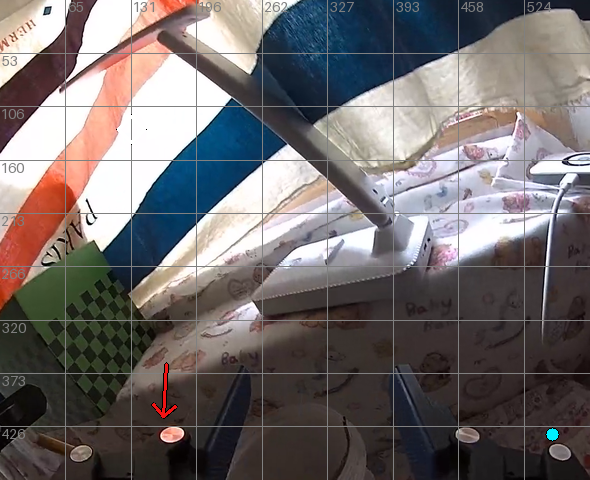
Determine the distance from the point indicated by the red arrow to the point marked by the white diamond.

About 27.7 cm.

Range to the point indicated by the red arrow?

About 24.0 cm.

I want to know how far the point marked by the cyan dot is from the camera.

About 15.4 cm.

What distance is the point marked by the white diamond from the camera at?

About 29.3 cm.

